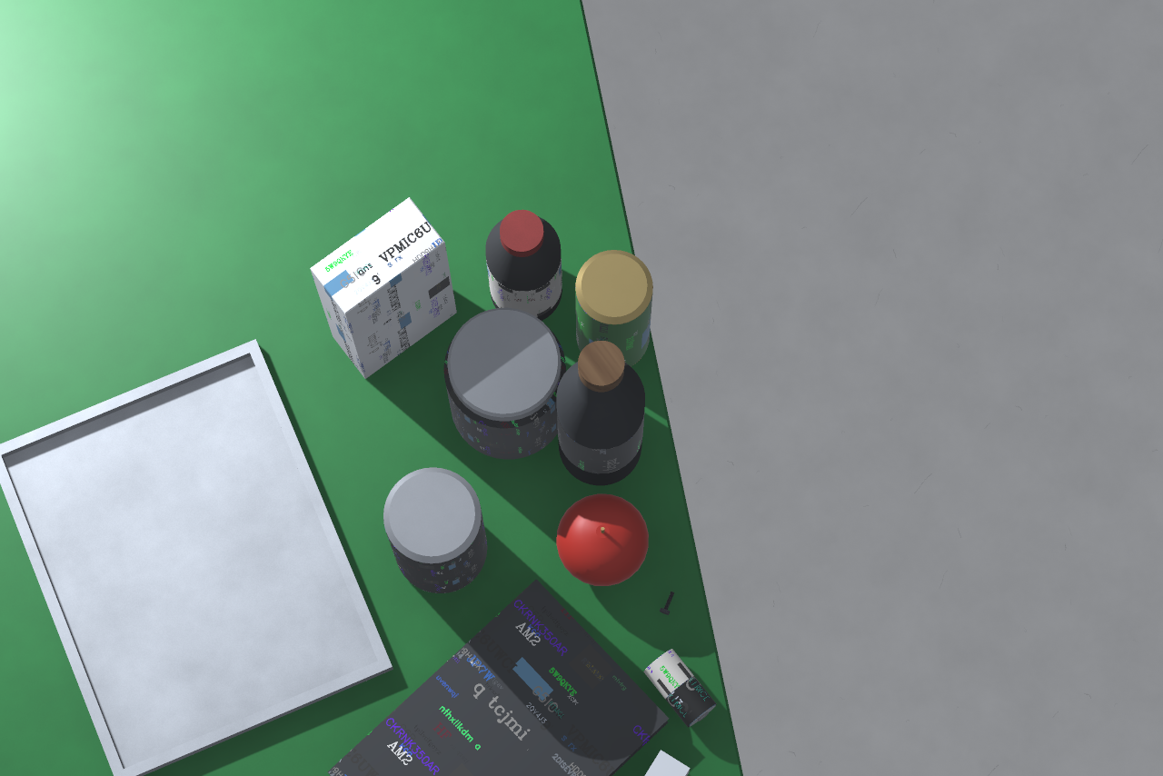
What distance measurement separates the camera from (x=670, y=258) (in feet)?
8.979

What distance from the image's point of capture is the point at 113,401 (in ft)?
6.707

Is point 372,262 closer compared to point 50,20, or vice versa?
point 372,262

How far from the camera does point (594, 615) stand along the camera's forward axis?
6.617 feet

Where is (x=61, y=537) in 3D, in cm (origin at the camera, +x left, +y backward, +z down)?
(37.1, -202.9, 10.7)

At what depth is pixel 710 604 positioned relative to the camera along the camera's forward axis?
2653 millimetres

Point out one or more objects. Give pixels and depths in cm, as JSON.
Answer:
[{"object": "can", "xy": [436, 530], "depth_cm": 190.8}, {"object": "jar", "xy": [504, 383], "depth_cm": 193.4}]

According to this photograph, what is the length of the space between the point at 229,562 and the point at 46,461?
0.153 metres

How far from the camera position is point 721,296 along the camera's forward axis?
272.7 cm

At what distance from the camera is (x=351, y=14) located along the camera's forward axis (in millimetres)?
2130

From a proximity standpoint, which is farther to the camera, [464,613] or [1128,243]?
[1128,243]

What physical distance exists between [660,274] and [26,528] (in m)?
0.878

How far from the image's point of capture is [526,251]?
1935 millimetres

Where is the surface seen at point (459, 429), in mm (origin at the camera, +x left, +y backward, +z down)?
(87, -2029, 30)

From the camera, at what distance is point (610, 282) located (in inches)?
76.30

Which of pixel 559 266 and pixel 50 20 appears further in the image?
pixel 50 20

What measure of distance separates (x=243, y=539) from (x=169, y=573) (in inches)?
2.28

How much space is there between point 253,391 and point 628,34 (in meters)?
0.865
